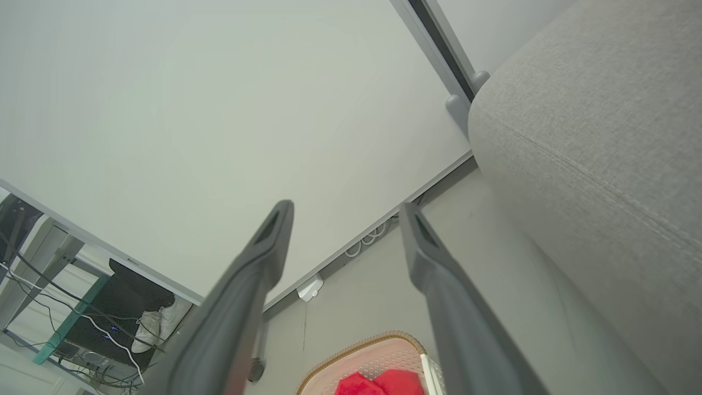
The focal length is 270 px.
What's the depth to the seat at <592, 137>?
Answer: 8.2 in.
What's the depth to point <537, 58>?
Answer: 12.3 in.
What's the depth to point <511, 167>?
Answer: 12.1 in.
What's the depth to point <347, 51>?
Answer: 22.2 in.
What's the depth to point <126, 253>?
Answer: 29.5 in.
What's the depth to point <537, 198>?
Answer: 10.8 in.
